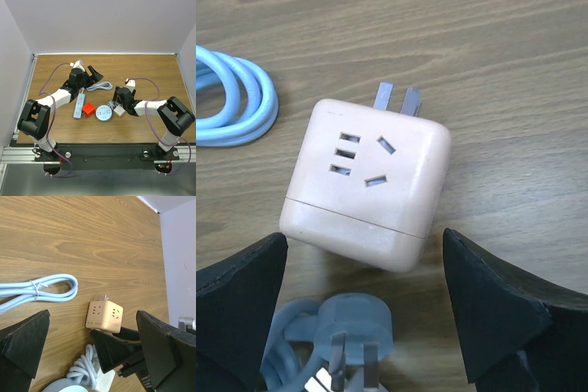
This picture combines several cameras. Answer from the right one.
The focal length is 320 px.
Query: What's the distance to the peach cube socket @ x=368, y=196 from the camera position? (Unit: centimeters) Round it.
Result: Looks like 12 cm.
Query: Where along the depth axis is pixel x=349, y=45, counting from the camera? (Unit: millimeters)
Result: It's roughly 188 mm from the lens.
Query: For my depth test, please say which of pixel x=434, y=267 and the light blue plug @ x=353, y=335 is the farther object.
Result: Pixel x=434, y=267, by depth.
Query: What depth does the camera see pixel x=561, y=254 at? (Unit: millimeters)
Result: Its depth is about 159 mm.
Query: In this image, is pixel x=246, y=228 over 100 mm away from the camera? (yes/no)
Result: Yes.
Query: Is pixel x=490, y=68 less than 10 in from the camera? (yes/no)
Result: Yes.
